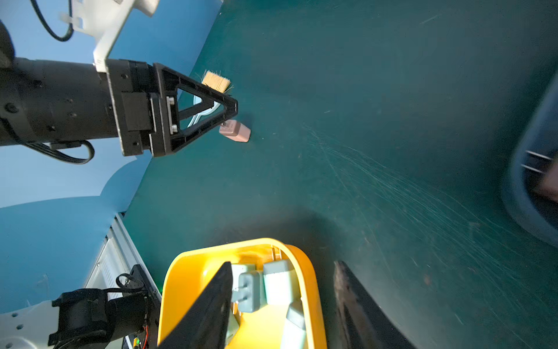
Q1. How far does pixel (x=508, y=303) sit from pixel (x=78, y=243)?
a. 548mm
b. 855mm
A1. b. 855mm

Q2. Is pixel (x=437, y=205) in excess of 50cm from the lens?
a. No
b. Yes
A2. a. No

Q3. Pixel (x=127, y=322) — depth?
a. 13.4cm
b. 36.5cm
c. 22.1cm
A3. b. 36.5cm

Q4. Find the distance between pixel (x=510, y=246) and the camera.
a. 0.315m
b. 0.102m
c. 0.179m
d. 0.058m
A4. c. 0.179m

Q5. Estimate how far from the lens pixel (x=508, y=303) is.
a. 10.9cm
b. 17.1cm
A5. b. 17.1cm

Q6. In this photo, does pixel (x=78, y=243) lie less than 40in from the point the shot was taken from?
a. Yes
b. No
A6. a. Yes

